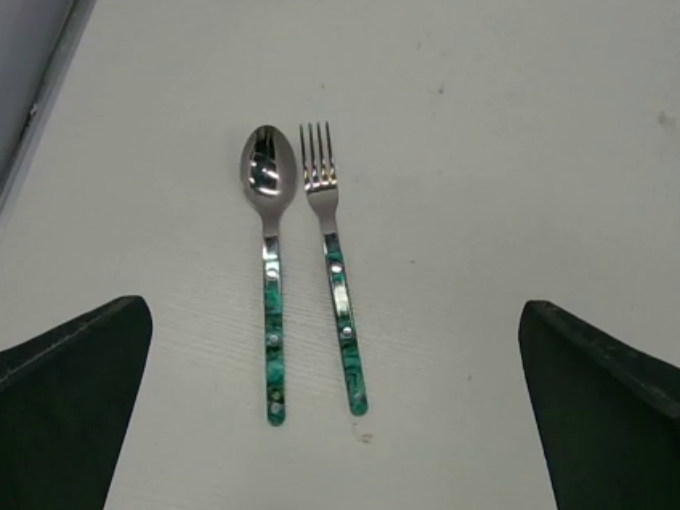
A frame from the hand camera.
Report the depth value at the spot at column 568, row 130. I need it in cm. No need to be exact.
50 centimeters
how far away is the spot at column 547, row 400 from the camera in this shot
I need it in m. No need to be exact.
0.13 meters
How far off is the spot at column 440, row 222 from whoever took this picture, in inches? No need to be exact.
19 inches
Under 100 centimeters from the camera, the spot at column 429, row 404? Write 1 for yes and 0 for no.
1
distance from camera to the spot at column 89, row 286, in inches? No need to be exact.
18 inches
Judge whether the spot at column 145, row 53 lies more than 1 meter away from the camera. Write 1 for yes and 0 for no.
0
